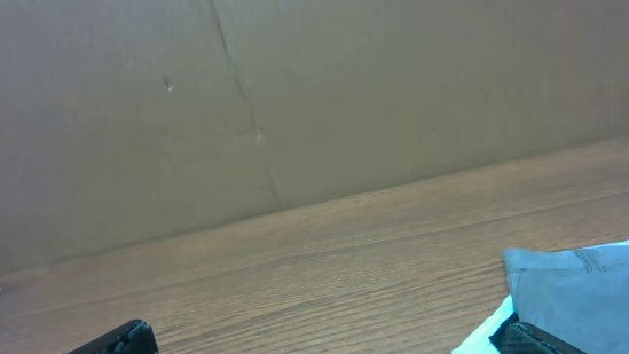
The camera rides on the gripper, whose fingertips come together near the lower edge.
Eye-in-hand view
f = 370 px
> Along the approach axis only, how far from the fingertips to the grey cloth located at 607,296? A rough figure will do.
18 cm
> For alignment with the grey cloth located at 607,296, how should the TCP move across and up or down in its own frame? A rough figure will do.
right 24 cm, down 13 cm
